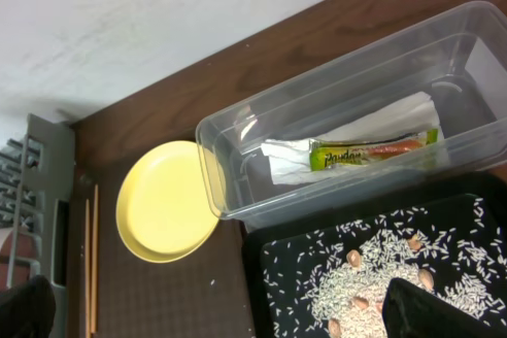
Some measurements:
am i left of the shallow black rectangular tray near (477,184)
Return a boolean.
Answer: True
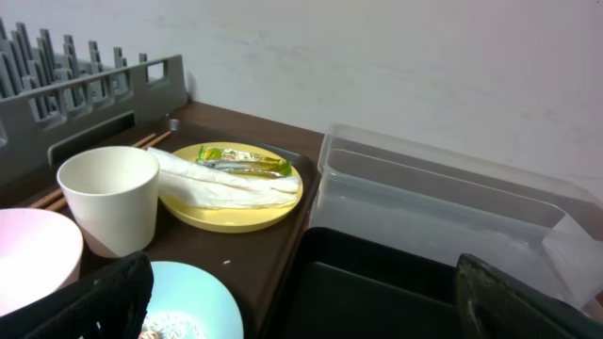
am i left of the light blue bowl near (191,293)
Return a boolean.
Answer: False
